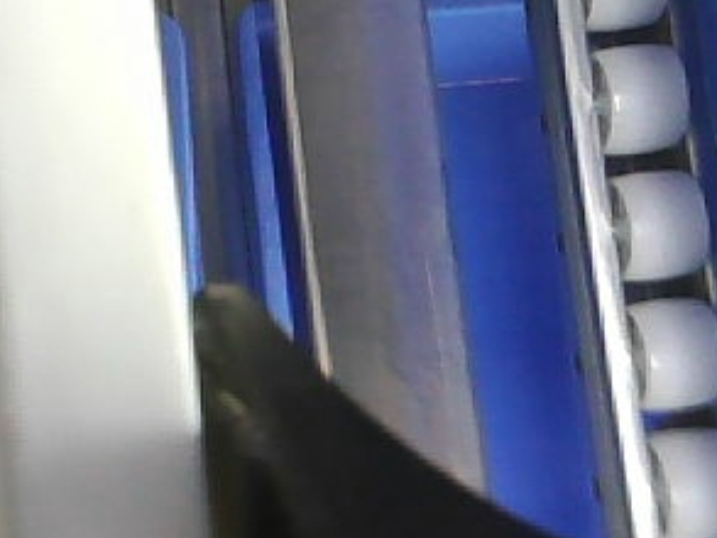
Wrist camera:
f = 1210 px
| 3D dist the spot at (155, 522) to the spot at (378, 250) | 17.6 centimetres |
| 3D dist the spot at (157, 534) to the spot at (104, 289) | 2.0 centimetres |
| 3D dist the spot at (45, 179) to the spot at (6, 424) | 2.0 centimetres |
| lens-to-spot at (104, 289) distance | 9.8 centimetres |
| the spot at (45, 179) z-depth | 9.8 centimetres |
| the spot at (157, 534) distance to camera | 9.4 centimetres |
